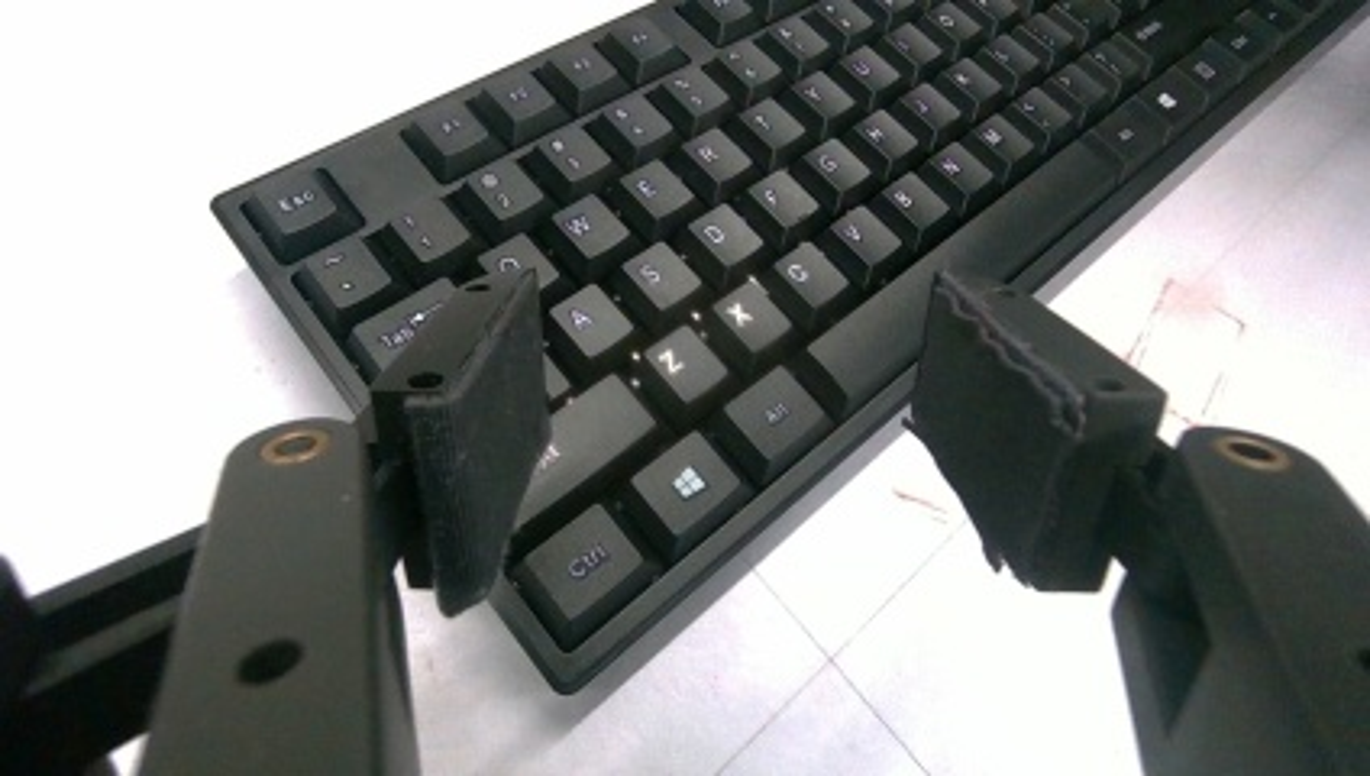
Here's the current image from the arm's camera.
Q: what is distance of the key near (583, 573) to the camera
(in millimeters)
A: It's about 124 mm away.
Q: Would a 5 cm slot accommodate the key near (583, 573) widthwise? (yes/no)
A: Yes
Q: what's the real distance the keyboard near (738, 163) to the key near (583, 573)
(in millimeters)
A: Close to 102 mm.
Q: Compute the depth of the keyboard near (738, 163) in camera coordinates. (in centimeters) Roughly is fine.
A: 17 cm.
